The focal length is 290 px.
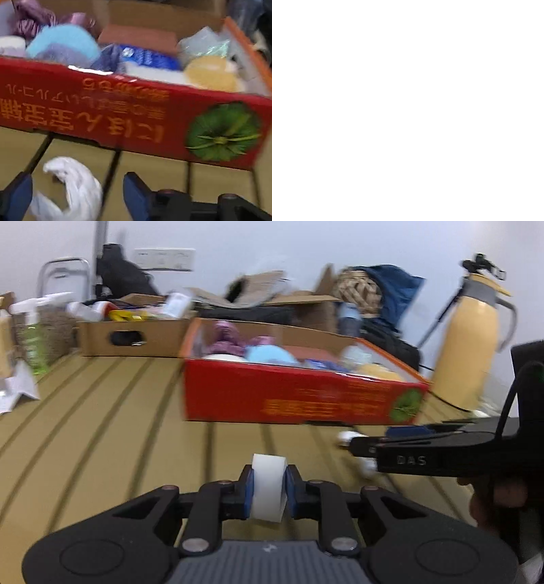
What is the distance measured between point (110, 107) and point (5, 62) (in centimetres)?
8.5

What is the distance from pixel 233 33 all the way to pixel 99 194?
25.4 centimetres

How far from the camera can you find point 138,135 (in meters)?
0.217

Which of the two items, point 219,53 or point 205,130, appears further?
point 219,53

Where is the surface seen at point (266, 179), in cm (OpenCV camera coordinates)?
(11.5, 5.8, 22.3)

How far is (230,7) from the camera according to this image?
531 mm

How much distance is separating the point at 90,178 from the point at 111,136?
48 millimetres

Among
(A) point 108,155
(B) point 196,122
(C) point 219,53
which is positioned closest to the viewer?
(B) point 196,122

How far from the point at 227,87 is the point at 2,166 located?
0.187 meters

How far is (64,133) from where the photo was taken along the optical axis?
0.741ft

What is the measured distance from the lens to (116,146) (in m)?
0.226

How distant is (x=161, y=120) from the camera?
0.206m

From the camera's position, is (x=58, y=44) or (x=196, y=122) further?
(x=58, y=44)

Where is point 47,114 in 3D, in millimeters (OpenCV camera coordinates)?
(-69, 3, 216)

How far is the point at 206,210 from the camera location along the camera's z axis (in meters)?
0.094

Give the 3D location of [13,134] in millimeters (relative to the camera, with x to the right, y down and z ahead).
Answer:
(-103, 21, 228)

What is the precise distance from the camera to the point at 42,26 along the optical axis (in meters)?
0.370

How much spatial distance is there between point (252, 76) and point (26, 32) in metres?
0.291

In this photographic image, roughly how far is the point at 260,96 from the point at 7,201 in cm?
17.3

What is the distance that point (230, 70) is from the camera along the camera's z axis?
26.8 cm

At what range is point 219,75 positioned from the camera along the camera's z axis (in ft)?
0.776

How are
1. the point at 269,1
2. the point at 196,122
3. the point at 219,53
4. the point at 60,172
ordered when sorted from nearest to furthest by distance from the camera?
1. the point at 60,172
2. the point at 196,122
3. the point at 219,53
4. the point at 269,1

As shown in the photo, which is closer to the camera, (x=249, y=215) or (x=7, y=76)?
(x=249, y=215)
